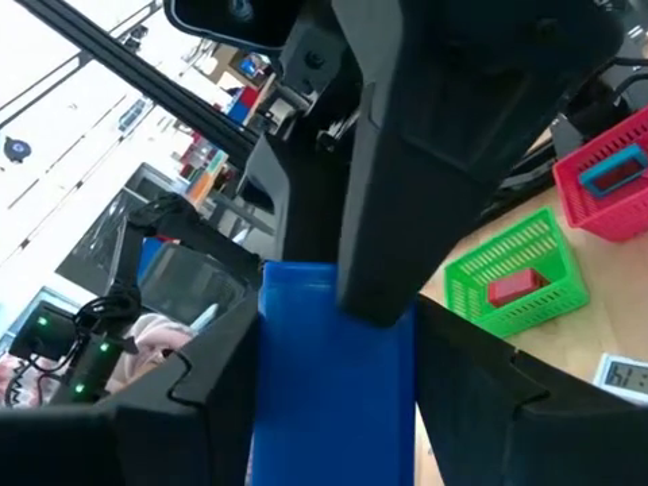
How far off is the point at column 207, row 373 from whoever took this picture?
6.6 centimetres
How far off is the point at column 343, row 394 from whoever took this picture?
9.2 centimetres
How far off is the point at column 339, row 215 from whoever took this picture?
14.5 centimetres
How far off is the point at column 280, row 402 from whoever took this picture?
9.1 centimetres
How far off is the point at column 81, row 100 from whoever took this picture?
403.6 centimetres
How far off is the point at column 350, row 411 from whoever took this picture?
9.2 centimetres
